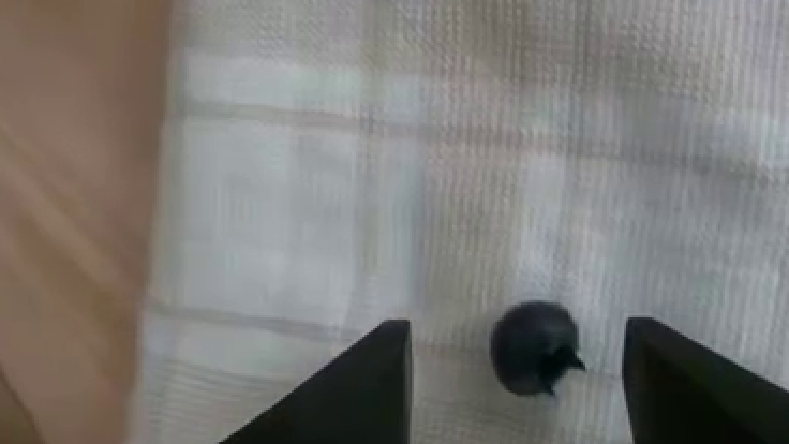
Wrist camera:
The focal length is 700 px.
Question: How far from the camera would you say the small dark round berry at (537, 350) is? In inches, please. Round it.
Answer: 4 in

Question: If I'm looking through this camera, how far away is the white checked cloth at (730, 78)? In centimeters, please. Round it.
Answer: 11 cm

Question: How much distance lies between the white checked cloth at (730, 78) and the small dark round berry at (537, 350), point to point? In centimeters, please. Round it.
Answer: 5 cm

